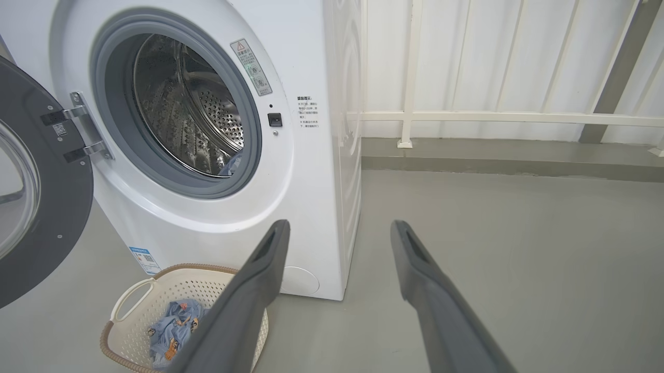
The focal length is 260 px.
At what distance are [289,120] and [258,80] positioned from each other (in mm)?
71

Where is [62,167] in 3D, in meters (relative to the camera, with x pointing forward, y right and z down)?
(0.431, -0.468, -0.031)

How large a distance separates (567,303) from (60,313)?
4.034 feet

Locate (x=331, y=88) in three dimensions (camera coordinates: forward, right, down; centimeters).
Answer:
(34.8, 0.4, -13.1)

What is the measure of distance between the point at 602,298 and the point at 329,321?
0.613 m

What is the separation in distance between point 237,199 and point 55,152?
12.34 inches

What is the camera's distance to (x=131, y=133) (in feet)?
1.618

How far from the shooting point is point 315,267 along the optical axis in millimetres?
529

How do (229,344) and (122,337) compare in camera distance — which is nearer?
(229,344)

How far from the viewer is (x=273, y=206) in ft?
1.542

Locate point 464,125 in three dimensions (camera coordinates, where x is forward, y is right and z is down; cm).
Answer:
(117.4, 62.8, -27.7)

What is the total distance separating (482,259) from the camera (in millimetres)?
666

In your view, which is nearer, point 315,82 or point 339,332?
point 315,82

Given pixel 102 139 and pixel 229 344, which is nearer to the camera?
pixel 229 344

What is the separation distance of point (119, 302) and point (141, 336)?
89mm

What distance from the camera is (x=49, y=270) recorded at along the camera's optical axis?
435 millimetres

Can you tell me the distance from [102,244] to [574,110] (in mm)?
1868

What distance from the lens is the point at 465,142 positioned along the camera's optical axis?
3.880 feet

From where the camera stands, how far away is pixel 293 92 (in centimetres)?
34.7

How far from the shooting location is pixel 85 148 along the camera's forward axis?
1.511ft

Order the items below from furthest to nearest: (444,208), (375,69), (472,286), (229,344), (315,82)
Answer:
(375,69), (444,208), (472,286), (315,82), (229,344)

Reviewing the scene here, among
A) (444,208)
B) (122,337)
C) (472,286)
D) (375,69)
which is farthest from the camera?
(375,69)

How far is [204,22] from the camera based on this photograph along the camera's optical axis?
33.7 centimetres
